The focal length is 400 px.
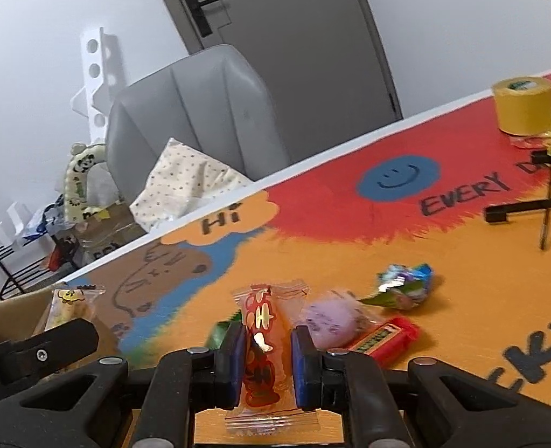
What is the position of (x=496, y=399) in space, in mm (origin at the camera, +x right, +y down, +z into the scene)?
(48, 37, 71)

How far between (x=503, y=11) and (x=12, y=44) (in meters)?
2.039

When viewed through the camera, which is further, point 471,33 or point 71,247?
point 71,247

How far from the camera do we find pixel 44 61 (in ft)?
5.286

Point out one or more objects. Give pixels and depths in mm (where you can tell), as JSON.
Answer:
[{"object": "yellow tape roll", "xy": [521, 104], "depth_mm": 378}, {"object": "blue-green foil candy", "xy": [403, 285], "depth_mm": 254}, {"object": "painted bench", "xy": [502, 290], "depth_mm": 256}, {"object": "clear-wrapped orange-red snack bar", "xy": [260, 350]}, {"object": "round purple wrapped sweet", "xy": [330, 325], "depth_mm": 263}, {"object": "red flat packet", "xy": [384, 337], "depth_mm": 245}]

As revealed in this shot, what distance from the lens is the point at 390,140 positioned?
0.510m

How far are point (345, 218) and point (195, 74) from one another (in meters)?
0.764

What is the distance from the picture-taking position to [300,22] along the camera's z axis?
1738 mm

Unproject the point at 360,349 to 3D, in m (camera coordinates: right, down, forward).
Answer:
(0.054, 0.079, 0.245)

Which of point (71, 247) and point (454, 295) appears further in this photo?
point (71, 247)

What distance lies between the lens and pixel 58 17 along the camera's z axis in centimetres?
152.6

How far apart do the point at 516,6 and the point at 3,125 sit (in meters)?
2.219

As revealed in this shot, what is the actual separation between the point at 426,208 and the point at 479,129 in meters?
0.173

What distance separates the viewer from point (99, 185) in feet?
5.475

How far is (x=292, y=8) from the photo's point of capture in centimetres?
170.0

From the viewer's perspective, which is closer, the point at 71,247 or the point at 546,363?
the point at 546,363

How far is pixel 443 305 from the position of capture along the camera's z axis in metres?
0.269

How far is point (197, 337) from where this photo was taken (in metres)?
0.343
